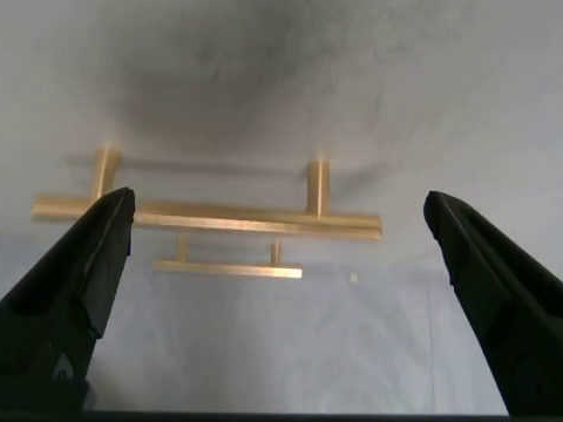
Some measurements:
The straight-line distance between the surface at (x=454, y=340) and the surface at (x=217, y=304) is thirty-four centimetres.
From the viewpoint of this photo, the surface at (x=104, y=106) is fifteen centimetres away.
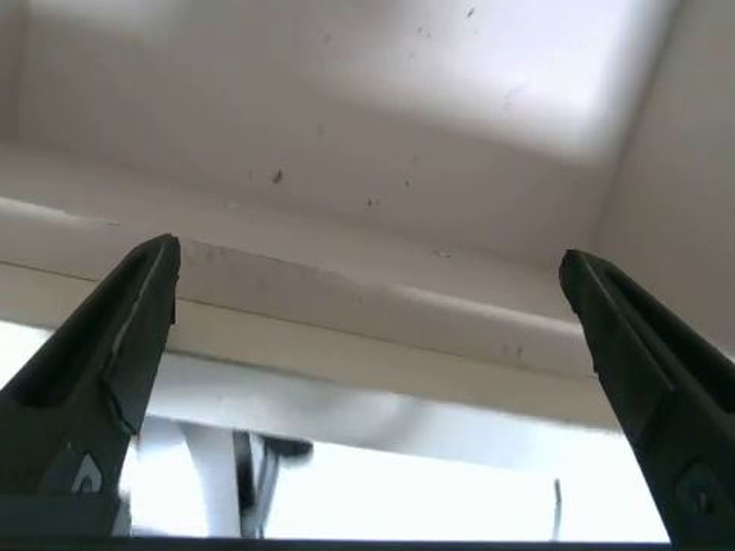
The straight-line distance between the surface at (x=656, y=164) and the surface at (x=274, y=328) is twenty-two centimetres.
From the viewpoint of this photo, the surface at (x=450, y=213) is twenty-nine centimetres away.
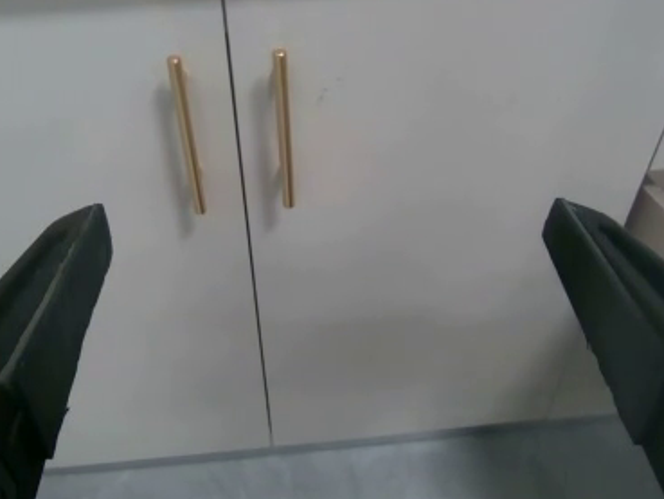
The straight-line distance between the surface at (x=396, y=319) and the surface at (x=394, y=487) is thirty-five centimetres.
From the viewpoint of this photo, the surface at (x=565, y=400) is eighty-seven centimetres away.
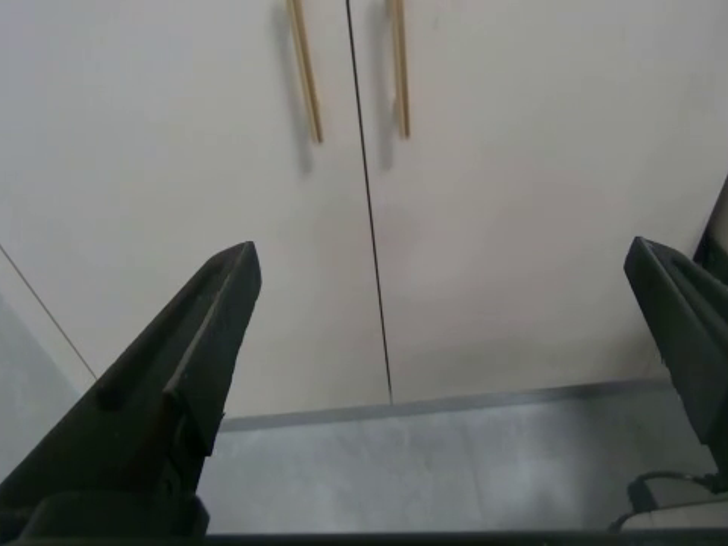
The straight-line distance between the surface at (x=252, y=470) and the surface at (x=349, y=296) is thirty-nine centimetres.
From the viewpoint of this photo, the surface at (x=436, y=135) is forty-nine centimetres away.
